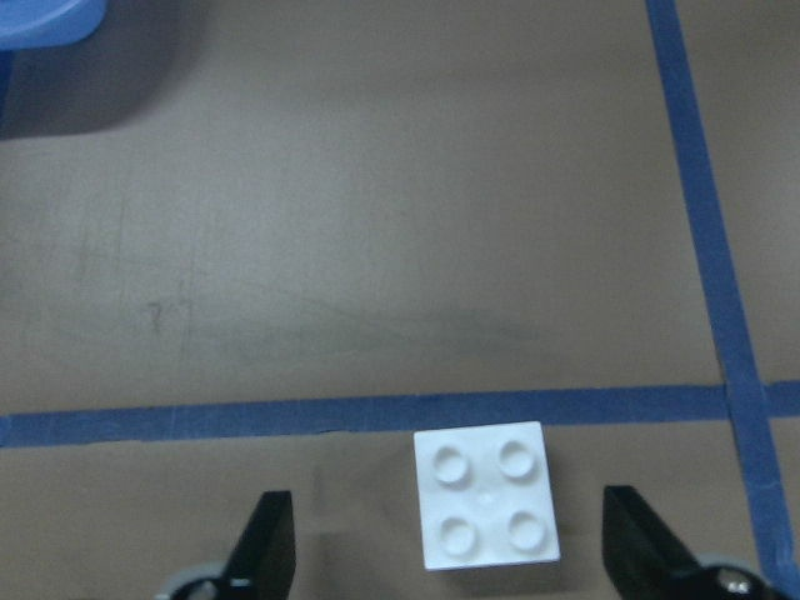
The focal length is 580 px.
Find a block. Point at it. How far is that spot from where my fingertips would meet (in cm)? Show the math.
Where the fingertips would meet: at (446, 513), depth ~ 16.0 cm
Block: at (488, 515), depth ~ 13.9 cm
Forward = object depth - fingertip depth = 13.9 - 16.0 = -2.1 cm
Right of the fingertips ~ 0.9 cm
Down from the fingertips ~ -0.7 cm
Total distance = sqrt(forward**2 + right**2 + down**2) = sqrt((-2.1)**2 + 0.9**2 + (-0.7)**2) = 2.4 cm
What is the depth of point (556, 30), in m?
0.202
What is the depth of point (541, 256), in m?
0.178
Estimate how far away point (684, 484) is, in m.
0.156
